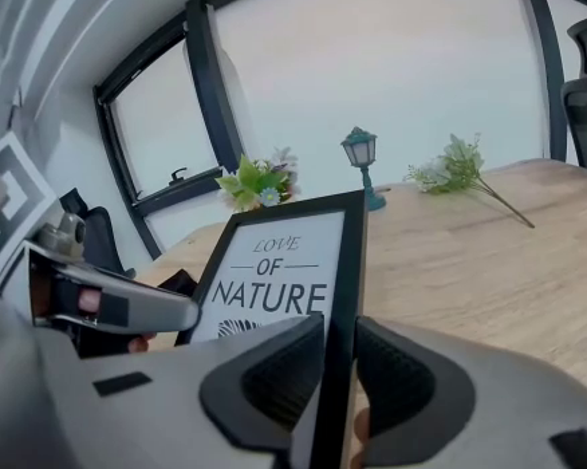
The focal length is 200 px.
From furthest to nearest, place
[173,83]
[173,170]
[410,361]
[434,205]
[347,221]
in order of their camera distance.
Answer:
[173,170]
[173,83]
[434,205]
[347,221]
[410,361]

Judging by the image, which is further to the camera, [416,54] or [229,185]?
[416,54]

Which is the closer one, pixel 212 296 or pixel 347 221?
pixel 347 221

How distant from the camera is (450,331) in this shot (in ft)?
0.462

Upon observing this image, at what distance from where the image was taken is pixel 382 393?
7.6 centimetres

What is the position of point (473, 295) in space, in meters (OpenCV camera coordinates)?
(0.186, 0.070, 0.156)

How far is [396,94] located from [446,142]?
317 millimetres

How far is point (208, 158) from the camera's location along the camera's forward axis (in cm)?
101.6

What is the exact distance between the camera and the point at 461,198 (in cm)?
32.9

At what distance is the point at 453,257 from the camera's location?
0.213 m

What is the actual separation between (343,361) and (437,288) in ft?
0.518

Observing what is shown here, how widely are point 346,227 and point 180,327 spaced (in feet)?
0.451

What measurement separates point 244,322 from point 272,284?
0.036 metres

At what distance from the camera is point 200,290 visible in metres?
0.181

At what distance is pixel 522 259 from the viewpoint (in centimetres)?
15.0

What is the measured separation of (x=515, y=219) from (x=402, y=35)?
871 mm

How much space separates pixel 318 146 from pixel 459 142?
62.1 cm

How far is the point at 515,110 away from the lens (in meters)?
0.472

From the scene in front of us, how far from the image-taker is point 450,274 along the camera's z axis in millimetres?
195

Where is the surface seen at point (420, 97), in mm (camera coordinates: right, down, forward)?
(507, -584, 622)

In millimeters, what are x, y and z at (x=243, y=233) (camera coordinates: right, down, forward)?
(-48, 0, 195)

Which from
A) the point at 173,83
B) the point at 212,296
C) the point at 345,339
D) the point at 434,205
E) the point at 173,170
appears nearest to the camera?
the point at 345,339

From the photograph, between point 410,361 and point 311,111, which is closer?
point 410,361
